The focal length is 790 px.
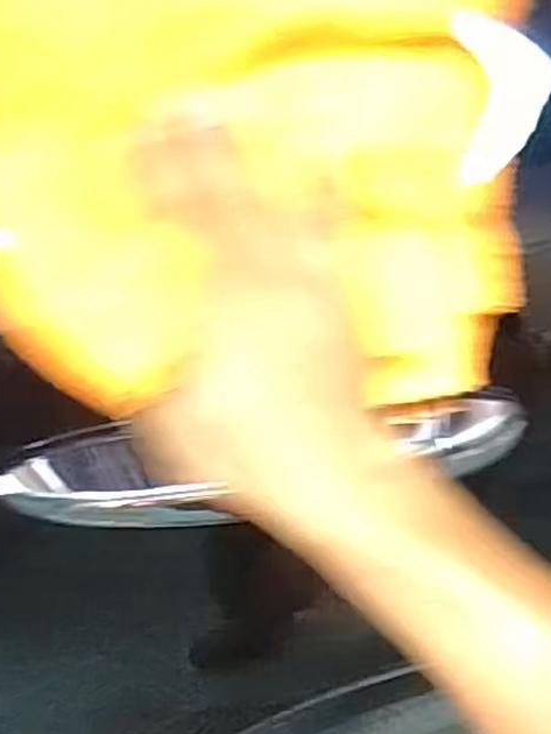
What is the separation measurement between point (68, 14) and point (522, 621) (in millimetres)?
276

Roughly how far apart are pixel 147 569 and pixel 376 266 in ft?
4.43

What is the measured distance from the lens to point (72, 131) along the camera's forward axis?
0.30 m

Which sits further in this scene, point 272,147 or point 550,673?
point 272,147

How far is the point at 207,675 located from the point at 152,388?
1.31m

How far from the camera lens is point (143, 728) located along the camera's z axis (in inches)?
55.74

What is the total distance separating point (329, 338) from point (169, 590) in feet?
4.29

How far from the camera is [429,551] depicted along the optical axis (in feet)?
0.99

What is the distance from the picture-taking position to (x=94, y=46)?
11.80 inches

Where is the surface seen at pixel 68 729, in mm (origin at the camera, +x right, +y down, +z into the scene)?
(-392, 687, 1459)

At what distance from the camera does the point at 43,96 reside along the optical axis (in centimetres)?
30.0

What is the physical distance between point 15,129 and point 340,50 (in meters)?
0.12

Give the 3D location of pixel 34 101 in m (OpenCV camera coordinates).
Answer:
(-0.085, -0.093, 0.299)

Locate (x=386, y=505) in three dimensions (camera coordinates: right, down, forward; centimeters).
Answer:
(4.4, 5.5, 30.7)

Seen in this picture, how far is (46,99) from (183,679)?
1327 millimetres

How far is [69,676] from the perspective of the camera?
4.949ft

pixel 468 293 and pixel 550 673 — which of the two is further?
pixel 468 293

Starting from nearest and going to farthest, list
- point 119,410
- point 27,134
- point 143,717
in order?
1. point 119,410
2. point 27,134
3. point 143,717

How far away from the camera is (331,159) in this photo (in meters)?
0.31

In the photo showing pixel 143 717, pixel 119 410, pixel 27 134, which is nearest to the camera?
pixel 119 410

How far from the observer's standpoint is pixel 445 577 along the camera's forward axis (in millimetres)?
299

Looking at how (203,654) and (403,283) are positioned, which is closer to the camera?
(403,283)

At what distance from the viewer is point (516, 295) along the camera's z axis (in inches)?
12.70
